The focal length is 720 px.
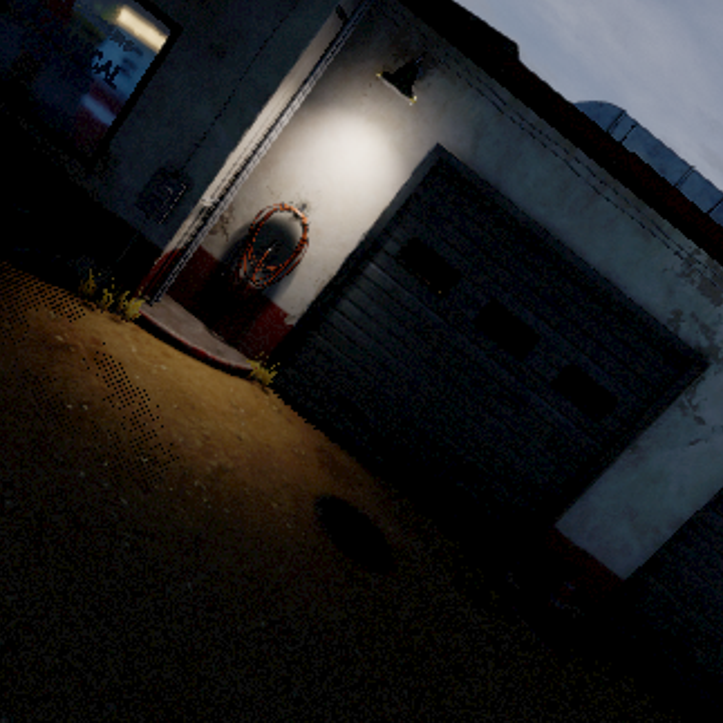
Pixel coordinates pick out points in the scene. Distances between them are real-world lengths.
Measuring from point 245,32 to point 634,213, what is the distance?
4125 mm

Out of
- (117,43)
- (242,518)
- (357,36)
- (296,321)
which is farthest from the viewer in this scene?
(296,321)

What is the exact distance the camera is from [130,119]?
6.53 m

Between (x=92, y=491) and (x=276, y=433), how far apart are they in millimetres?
2837

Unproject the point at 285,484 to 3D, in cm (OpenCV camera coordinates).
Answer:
(-71, 111, 654)

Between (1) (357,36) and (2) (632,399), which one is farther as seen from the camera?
(2) (632,399)

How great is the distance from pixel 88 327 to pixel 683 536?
6.63m

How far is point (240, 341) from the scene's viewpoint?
786 cm

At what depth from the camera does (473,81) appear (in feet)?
23.0

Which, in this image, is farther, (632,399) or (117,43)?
(632,399)

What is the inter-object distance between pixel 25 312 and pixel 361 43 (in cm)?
409

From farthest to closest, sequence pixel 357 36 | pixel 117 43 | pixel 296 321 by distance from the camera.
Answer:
pixel 296 321
pixel 357 36
pixel 117 43

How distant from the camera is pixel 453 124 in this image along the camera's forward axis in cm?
713

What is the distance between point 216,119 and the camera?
6434 mm

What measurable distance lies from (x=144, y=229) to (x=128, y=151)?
73 cm

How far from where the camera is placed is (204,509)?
5352 millimetres

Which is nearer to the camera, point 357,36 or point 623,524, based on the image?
point 357,36

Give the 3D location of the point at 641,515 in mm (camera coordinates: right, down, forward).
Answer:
(3008, 1661, 7899)

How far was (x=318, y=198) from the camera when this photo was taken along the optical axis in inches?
292

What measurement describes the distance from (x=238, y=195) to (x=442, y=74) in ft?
7.90

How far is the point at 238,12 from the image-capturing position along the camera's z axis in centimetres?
622

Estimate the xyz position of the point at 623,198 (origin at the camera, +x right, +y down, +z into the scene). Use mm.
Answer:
(2576, -1626, 7125)

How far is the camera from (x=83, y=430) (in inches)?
200
